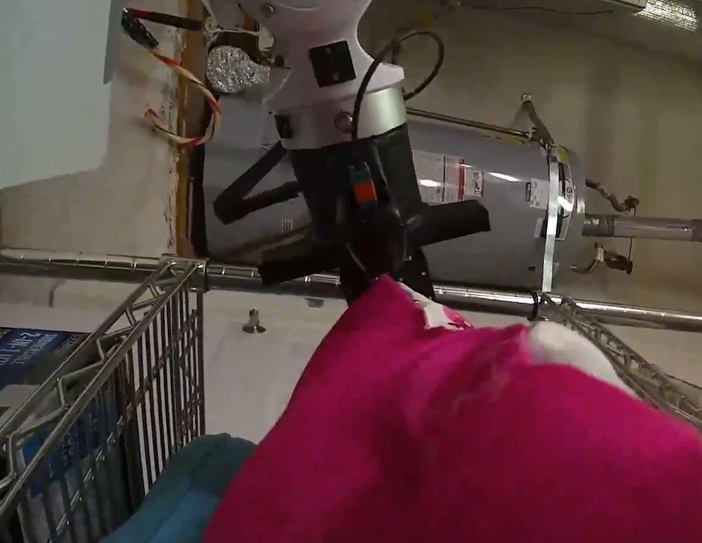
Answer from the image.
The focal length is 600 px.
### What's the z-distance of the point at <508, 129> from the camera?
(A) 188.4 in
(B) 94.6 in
B

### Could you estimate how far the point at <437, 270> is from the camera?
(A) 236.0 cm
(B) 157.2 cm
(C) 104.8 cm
A

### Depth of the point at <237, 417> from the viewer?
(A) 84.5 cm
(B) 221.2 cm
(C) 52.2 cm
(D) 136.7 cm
D

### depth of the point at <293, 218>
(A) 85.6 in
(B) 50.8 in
A

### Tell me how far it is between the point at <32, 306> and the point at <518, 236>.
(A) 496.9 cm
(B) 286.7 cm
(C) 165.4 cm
C

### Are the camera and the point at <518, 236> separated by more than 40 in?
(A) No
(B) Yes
B

